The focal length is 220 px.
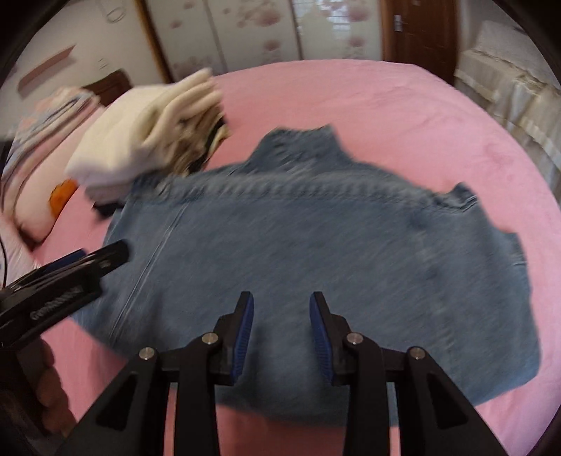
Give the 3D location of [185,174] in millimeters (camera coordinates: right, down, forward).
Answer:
(-158, -110, 316)

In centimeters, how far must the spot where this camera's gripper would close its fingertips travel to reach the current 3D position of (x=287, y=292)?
6.1

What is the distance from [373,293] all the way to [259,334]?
0.105 meters

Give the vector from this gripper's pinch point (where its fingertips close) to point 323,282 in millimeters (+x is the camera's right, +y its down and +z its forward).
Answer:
(36, 0, 58)

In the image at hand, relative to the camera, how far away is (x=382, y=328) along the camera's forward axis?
154 mm

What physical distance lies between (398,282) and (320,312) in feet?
0.371

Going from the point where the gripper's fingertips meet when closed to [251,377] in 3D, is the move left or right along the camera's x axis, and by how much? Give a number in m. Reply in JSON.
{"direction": "left", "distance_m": 0.026}

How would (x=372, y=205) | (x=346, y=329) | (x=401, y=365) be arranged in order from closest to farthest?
(x=401, y=365)
(x=346, y=329)
(x=372, y=205)

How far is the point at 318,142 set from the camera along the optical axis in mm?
276

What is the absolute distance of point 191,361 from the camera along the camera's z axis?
6.3 centimetres

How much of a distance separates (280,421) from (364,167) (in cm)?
28.7

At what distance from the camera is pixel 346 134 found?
0.328 metres

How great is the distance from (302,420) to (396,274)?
0.150 meters

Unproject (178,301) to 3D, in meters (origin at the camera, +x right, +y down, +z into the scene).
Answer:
(-0.107, 0.062, 0.198)

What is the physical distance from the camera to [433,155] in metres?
0.265

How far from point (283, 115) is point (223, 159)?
18.0 centimetres

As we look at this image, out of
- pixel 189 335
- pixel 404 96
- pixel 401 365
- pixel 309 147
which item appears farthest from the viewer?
pixel 404 96

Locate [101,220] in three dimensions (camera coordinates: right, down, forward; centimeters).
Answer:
(-39.0, -4.6, 34.0)

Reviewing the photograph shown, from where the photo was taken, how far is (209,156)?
0.364m

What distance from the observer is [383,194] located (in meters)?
0.224

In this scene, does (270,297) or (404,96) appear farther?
(404,96)

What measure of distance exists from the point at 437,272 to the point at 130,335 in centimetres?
33.0

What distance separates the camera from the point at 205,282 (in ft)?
0.678

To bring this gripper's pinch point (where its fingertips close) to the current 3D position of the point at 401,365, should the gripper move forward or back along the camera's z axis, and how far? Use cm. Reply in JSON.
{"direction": "back", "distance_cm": 6.6}

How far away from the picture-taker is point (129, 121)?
10.83 inches

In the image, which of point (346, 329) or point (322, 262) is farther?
point (322, 262)

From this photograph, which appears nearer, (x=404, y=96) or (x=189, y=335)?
(x=189, y=335)
